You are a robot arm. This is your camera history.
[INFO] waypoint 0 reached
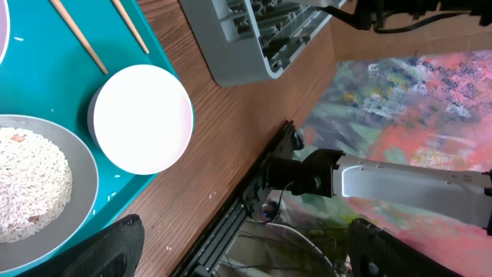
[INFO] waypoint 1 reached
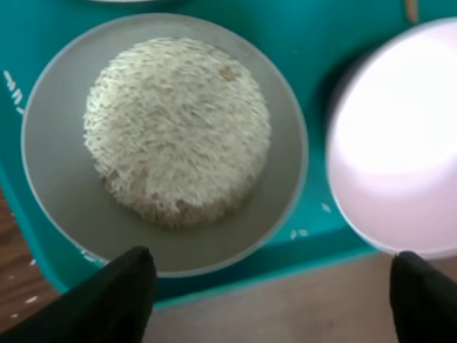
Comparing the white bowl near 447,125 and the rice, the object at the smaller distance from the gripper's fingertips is the rice.
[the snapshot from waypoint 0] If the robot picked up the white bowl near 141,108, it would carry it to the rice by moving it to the left in the frame.
